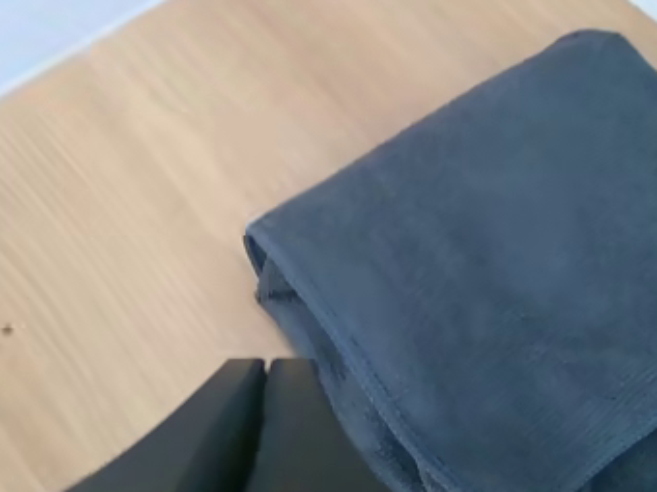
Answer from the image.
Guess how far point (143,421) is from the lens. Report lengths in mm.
311
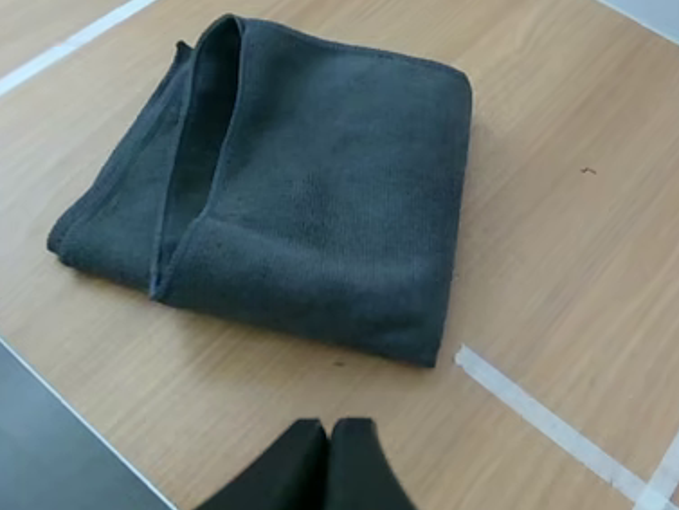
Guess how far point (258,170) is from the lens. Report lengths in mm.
378
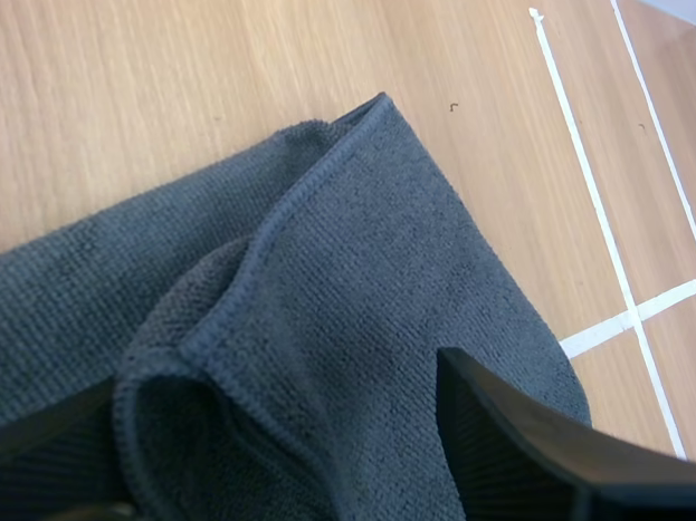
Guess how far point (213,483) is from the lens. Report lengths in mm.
104
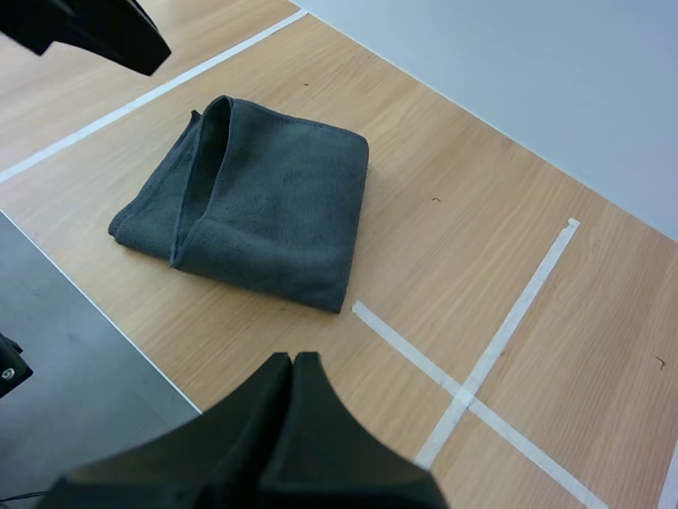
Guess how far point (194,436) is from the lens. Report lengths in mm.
66
